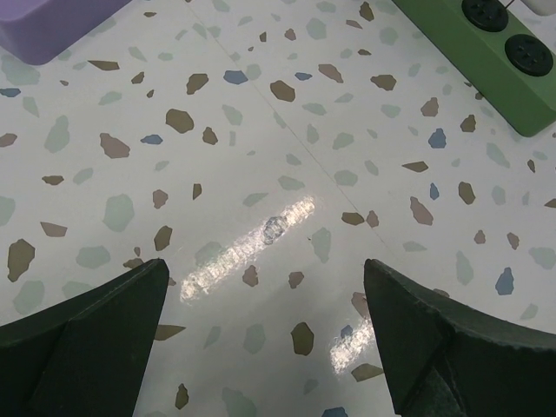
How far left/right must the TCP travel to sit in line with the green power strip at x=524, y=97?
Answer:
right 178 mm
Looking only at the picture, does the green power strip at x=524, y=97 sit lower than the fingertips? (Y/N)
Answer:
N
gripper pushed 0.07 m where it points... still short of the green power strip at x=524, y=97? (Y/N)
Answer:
Y
